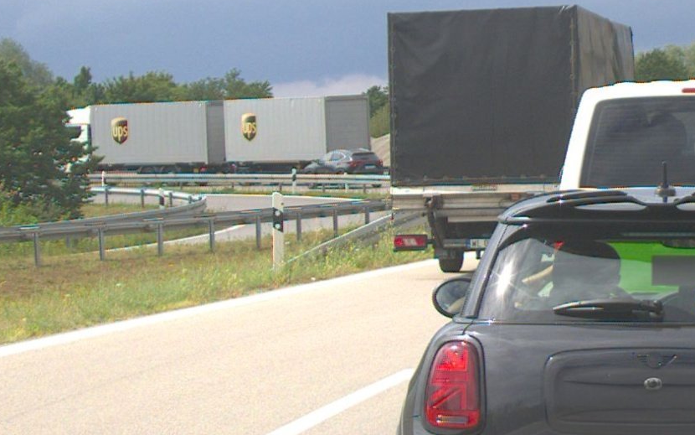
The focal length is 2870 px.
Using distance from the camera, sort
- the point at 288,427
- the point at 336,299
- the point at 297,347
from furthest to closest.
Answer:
1. the point at 336,299
2. the point at 297,347
3. the point at 288,427

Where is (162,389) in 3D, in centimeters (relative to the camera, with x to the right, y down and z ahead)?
(-123, 113, 1911)

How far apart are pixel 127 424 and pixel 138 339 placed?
797 cm

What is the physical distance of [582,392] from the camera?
28.8 feet

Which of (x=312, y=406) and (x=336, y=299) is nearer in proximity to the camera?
(x=312, y=406)

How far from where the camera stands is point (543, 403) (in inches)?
348

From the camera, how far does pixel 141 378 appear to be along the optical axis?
19857mm

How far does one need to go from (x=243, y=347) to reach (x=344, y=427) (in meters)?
6.99

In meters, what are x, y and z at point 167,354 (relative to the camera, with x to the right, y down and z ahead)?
(-1.40, 1.07, 22.40)

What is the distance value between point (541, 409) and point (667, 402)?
0.41 m

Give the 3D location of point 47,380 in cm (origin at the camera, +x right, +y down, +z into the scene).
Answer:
(-207, 111, 1989)

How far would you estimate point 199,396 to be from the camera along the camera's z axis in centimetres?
1844

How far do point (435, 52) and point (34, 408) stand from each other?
56.1 feet

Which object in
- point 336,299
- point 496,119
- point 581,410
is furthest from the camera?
point 496,119

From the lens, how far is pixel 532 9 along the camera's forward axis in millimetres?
34071

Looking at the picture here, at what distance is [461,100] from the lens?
3419 cm

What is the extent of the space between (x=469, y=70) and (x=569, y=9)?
1.39 meters

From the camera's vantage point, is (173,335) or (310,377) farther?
(173,335)

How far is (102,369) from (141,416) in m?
3.62

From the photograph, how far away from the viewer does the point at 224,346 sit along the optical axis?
2318cm

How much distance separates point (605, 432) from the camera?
8.54 m

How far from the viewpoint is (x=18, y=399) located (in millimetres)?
18506
